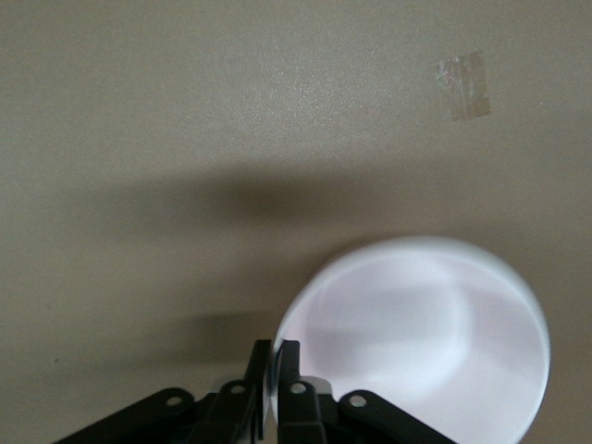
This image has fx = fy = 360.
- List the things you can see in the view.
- White round container, piece of tape, black gripper, tan surface
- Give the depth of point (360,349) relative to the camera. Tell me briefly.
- Estimated at 189 millimetres.
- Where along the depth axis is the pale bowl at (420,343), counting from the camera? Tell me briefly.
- Maybe 187 millimetres.
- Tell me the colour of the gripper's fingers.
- The gripper's fingers are black.
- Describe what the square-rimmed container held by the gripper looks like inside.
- Its rim is round, not square; the inside is smooth and whitish.
